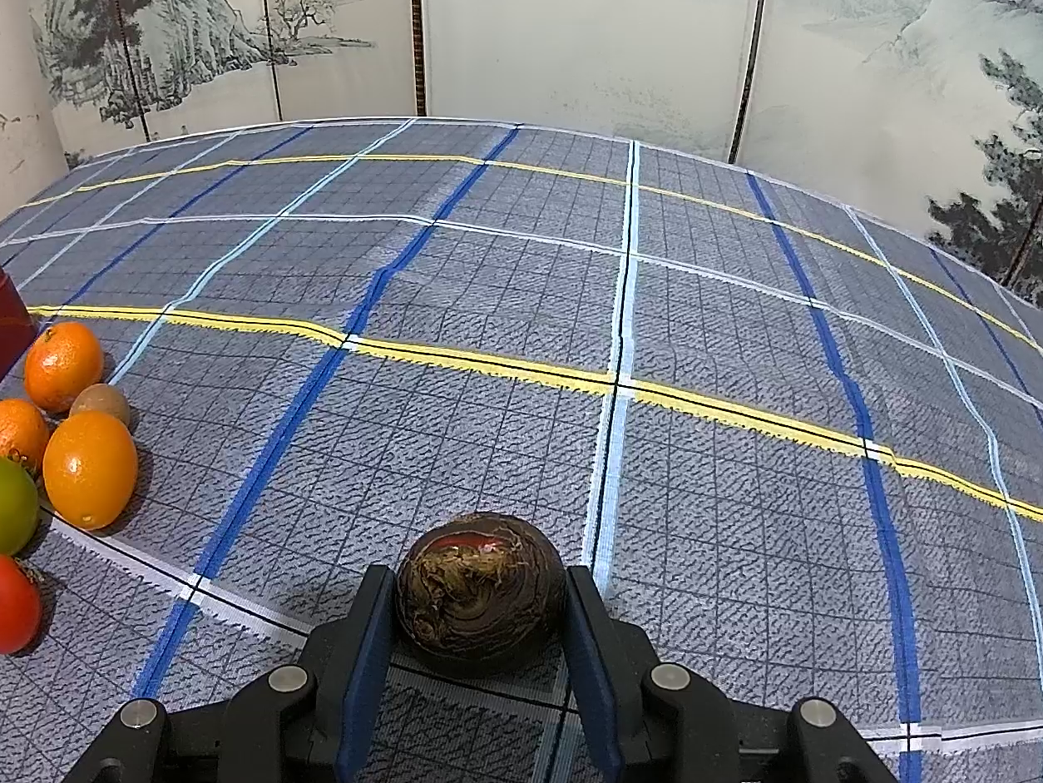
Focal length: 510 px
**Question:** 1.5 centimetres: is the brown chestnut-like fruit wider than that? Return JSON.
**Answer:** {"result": true}

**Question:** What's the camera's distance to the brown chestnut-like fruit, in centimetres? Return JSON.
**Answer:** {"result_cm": 10.1}

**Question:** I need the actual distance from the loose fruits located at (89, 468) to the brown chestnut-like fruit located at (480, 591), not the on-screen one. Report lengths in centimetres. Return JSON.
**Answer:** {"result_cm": 12.0}

